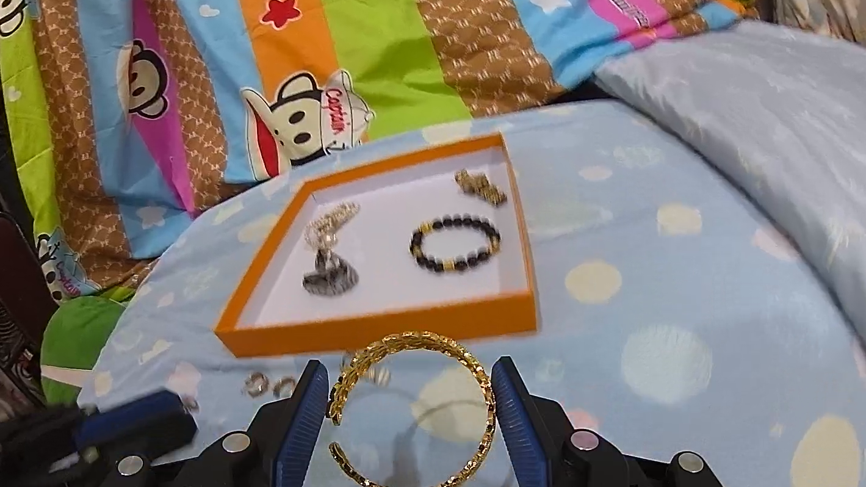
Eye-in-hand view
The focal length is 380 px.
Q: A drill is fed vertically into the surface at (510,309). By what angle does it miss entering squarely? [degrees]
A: 87°
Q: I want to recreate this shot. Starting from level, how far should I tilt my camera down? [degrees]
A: 36°
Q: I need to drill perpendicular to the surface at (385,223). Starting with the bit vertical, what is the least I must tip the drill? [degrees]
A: 1°
